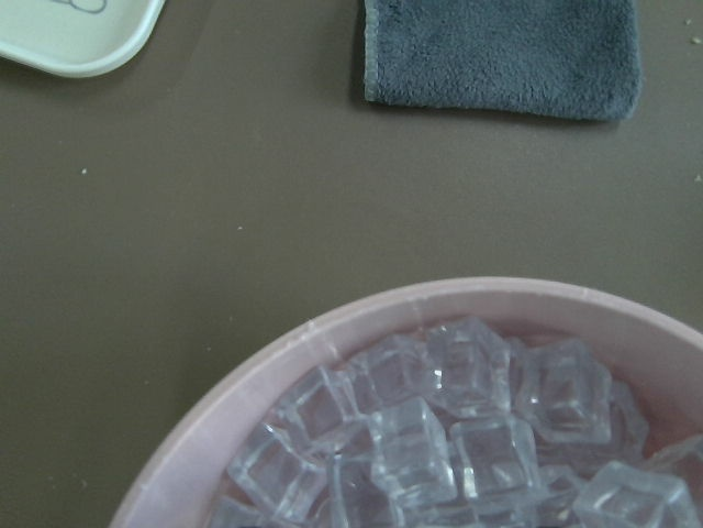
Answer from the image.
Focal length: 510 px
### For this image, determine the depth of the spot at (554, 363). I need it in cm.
15.4

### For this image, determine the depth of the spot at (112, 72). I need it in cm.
23.6

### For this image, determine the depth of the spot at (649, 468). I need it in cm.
15.1

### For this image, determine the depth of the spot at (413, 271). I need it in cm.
22.7

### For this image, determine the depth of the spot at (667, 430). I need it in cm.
15.0

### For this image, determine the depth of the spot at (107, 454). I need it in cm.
21.3

